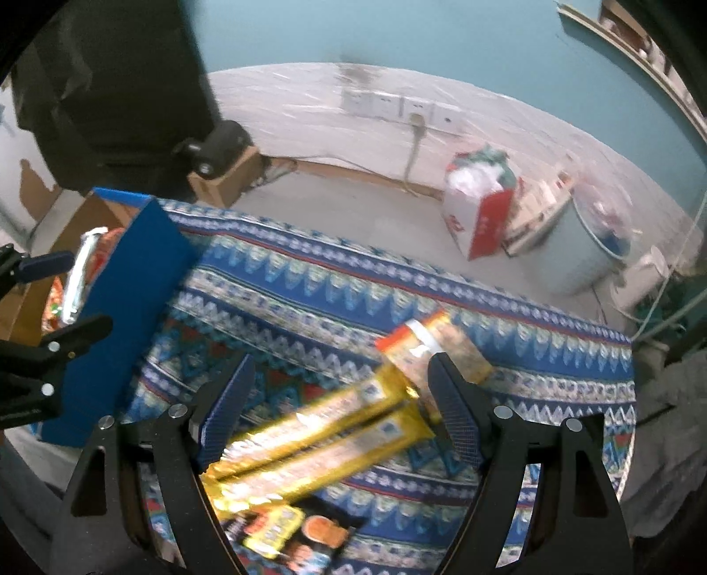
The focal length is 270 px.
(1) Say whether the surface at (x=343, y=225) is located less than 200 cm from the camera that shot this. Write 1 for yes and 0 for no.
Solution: 1
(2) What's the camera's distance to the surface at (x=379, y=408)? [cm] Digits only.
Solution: 21.7
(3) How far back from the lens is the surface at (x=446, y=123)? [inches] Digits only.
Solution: 23.9
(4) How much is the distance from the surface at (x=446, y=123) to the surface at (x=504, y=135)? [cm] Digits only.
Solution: 16.6
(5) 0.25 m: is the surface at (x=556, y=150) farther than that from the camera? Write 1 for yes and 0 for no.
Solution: 1
